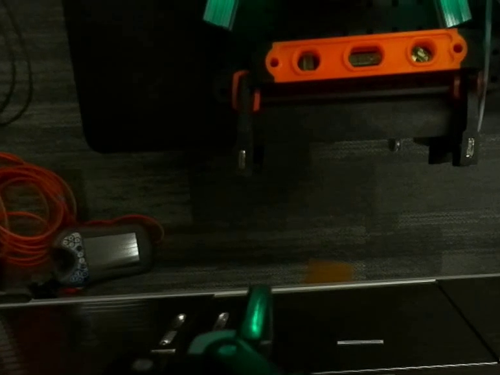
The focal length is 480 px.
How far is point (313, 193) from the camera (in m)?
1.385
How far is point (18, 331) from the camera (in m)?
1.073
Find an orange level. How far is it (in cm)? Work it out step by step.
Position in the image: (420, 50)
Edges: (265, 63), (466, 48)
Apparent span = sqrt((466 - 265)^2 + (63 - 48)^2) = 202 px
Physical span: about 19.6 cm
Distance from the camera = focal length * physical span / apparent span = 480 * 19.6 / 202 = 46.6 cm
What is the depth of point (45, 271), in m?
1.404
